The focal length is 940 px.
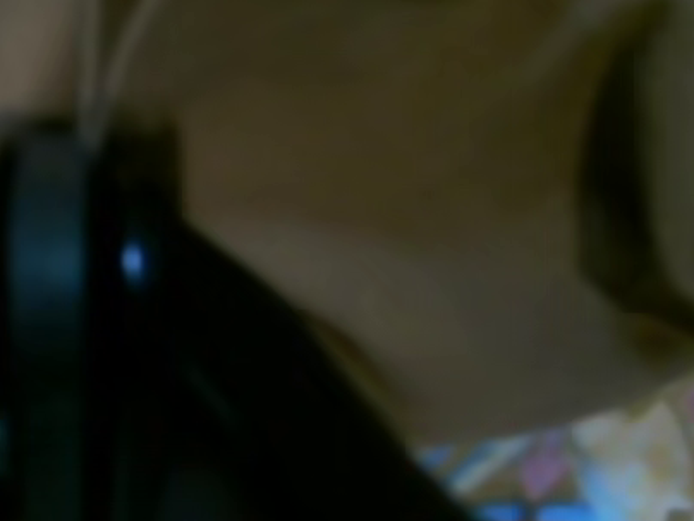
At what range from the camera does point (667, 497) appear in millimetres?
209

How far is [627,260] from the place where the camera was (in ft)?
0.571

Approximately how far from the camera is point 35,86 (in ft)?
0.375

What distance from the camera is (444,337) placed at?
15.9 cm

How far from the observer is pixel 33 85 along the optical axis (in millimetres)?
114

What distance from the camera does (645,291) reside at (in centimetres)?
17.7
